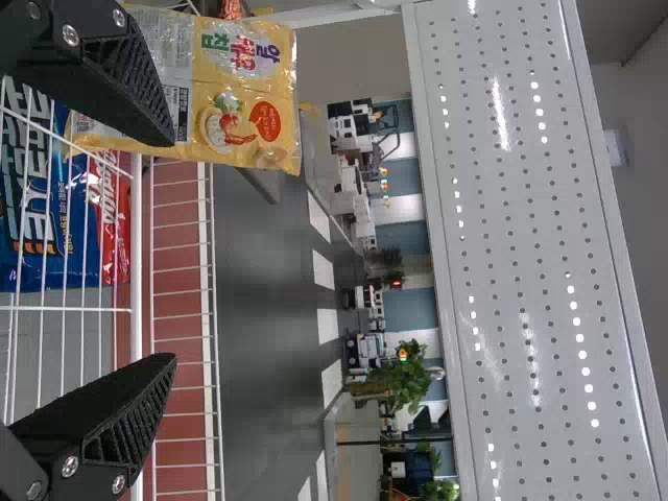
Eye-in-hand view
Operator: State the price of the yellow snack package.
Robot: can't tell from the photo
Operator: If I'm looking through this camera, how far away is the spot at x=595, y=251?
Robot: About 0.416 m.
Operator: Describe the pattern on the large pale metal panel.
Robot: rows of small round holes
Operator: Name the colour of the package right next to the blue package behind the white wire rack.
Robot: red
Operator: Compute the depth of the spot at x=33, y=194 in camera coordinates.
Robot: Roughly 0.407 m from the viewpoint.
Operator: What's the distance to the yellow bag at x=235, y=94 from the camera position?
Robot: Close to 0.447 m.
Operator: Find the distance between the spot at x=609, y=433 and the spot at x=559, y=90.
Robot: They're about 0.356 m apart.
